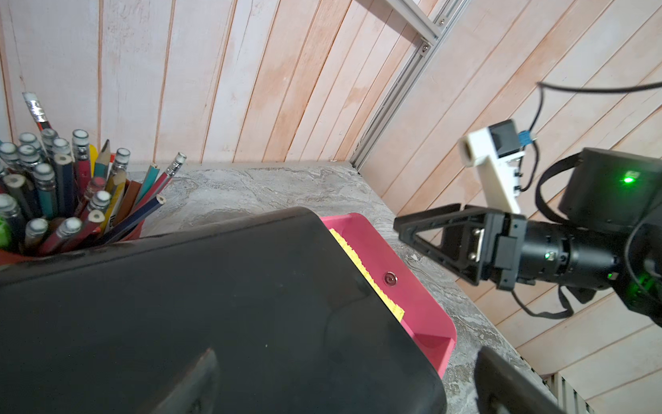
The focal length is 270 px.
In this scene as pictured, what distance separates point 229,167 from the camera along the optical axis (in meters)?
0.513

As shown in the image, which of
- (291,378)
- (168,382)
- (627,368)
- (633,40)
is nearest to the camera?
(168,382)

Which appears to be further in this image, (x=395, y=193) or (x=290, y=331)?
(x=395, y=193)

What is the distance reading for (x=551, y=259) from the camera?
0.684 ft

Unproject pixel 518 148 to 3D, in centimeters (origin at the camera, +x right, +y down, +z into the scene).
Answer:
(16.3, -4.7, 22.3)

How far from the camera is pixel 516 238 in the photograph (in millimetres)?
206

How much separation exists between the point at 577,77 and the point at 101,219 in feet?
2.477

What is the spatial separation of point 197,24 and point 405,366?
1.439 ft

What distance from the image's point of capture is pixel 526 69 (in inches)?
21.97

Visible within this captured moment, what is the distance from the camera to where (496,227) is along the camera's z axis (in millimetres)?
212

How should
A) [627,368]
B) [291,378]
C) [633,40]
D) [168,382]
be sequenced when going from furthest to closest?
[627,368], [633,40], [291,378], [168,382]

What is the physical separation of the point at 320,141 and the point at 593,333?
2.395ft

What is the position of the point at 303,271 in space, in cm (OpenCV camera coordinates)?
(-1.8, 4.1, 18.1)

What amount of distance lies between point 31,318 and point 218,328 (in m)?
0.064

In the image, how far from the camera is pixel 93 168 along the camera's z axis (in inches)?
7.22

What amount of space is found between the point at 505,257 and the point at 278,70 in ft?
1.465

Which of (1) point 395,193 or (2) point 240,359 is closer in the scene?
(2) point 240,359

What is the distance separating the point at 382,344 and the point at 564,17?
2.293ft

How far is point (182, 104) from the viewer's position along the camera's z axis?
42.0 cm

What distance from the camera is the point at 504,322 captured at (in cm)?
64.7

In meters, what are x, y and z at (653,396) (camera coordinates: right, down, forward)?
(0.640, 0.349, 0.492)

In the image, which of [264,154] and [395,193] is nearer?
[264,154]

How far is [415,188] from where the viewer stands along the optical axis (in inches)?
29.50
